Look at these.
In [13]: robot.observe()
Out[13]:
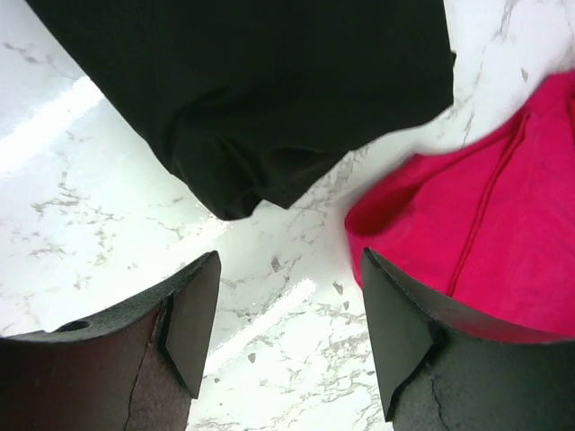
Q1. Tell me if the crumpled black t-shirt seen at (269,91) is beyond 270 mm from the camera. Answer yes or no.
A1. No.

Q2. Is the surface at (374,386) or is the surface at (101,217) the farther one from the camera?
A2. The surface at (374,386), by depth.

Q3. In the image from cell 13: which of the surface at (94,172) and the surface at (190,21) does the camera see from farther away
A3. The surface at (94,172), I'd say.

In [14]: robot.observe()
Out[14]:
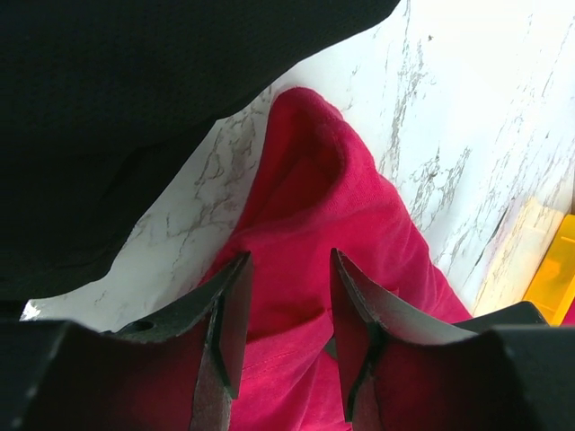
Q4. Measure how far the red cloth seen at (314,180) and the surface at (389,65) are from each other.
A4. Somewhere around 78 mm.

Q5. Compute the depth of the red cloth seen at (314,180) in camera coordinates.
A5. 149 mm or so.

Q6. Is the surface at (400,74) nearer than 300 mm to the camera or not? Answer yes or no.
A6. Yes.

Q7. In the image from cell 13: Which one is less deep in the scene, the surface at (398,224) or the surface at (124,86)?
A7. the surface at (124,86)

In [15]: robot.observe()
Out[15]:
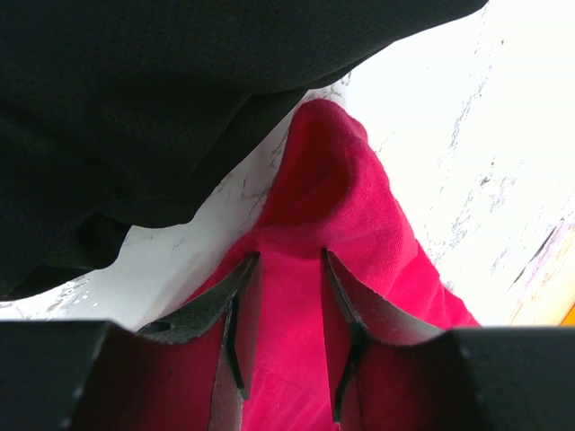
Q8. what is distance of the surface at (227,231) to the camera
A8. About 141 mm from the camera.

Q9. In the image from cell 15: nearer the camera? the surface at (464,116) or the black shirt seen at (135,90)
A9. That's the black shirt seen at (135,90).

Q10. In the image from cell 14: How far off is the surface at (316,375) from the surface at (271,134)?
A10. My estimate is 144 mm.

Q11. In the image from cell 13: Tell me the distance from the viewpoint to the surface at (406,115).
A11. The camera is 221 mm from the surface at (406,115).

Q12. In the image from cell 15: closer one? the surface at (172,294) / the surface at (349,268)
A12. That's the surface at (172,294).

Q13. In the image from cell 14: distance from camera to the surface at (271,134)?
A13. Its depth is about 141 mm.

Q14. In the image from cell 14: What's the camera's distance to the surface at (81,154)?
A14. 66 mm from the camera.

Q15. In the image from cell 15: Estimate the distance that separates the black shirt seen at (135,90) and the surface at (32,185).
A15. Straight line: 27 mm.

